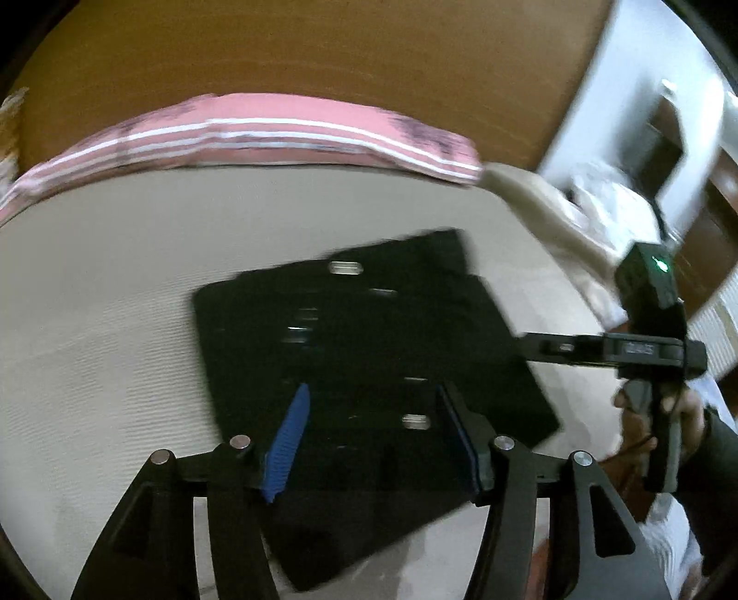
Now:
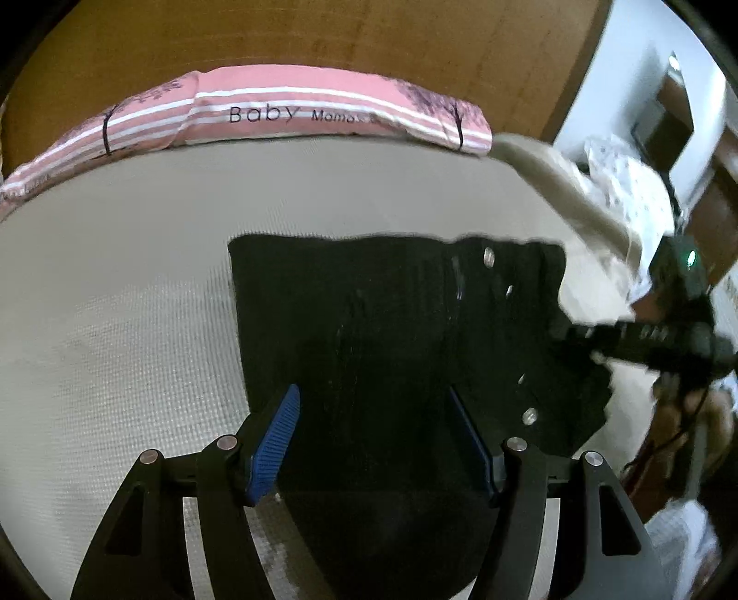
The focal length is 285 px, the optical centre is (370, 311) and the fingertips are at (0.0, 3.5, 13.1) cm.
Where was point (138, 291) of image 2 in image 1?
[143, 298]
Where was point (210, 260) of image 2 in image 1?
[211, 274]
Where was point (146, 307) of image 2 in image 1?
[148, 314]
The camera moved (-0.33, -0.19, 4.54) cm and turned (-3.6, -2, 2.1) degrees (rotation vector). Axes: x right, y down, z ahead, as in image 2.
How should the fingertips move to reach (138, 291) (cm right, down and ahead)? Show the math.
In image 1: (143, 298)
Lens distortion: too large to triangulate
Depth by eye ≈ 16.0 cm
Right of the camera ≈ -17.3 cm
Down from the camera ≈ -1.5 cm
From the fingertips = (right, down, depth) - fingertips = (-17.3, -1.5, 16.0) - (0.0, 3.5, 13.1) = (-17.3, -5.0, 2.9) cm
Would the fingertips close on that exact spot? no
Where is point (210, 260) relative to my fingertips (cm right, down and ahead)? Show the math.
In image 1: (211, 274)
Lens distortion: too large to triangulate
Depth by eye ≈ 19.3 cm
Right of the camera ≈ -12.4 cm
Down from the camera ≈ -4.0 cm
From the fingertips = (right, down, depth) - fingertips = (-12.4, -4.0, 19.3) - (0.0, 3.5, 13.1) = (-12.4, -7.5, 6.2) cm
Would the fingertips close on that exact spot? no
